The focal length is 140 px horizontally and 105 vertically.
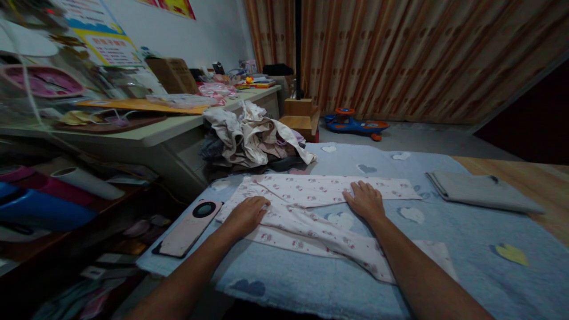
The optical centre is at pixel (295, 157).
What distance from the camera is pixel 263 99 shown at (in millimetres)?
995

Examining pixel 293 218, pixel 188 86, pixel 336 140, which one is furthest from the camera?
pixel 336 140

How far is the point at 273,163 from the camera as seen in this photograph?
530 millimetres

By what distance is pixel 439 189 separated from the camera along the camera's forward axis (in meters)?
0.436

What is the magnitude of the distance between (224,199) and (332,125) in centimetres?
185.5

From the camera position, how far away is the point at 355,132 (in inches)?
73.45

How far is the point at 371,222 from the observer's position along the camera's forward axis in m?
0.340

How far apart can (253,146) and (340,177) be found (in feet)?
1.170

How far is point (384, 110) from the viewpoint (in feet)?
6.293

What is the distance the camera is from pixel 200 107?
503 millimetres

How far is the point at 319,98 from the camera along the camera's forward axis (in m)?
1.892

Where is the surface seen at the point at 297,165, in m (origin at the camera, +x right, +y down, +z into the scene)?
(0.007, 0.045, 0.582)

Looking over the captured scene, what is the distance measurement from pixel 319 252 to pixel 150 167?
698mm

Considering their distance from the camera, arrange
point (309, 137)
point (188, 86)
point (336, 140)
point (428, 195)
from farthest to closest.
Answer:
point (336, 140), point (309, 137), point (188, 86), point (428, 195)

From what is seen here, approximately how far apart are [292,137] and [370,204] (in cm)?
36.6

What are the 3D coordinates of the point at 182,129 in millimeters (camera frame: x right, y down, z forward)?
(-333, -110, 405)

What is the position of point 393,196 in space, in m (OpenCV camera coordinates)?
(0.318, 0.167, 0.451)

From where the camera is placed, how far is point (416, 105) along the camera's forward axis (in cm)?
181.3

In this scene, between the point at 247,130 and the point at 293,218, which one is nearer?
the point at 293,218

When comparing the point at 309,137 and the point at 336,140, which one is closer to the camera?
the point at 309,137

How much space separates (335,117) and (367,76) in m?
0.658

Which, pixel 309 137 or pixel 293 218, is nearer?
pixel 293 218

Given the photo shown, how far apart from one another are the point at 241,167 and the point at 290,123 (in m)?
0.517
